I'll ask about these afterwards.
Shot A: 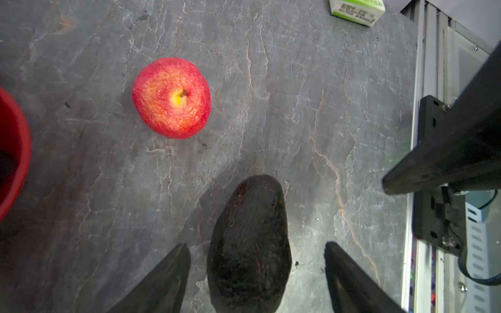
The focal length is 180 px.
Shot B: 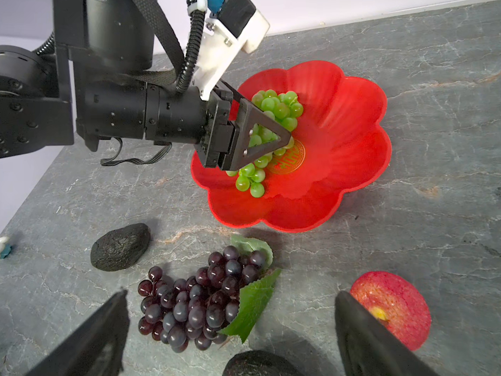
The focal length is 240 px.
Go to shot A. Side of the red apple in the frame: left.
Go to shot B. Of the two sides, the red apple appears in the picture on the right.
